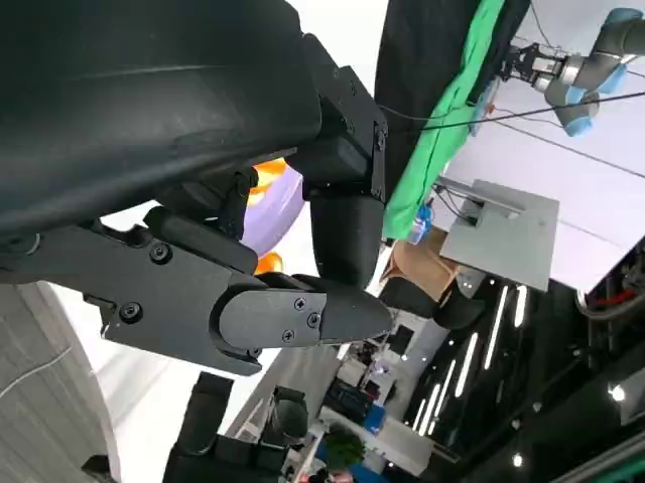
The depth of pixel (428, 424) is 216.6 in.
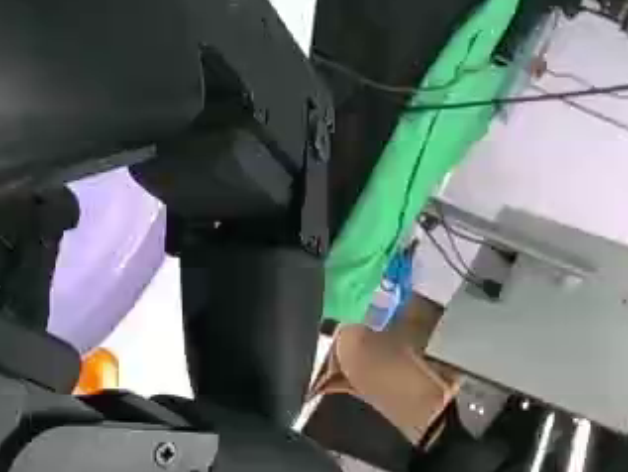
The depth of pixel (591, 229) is 91.4 in.
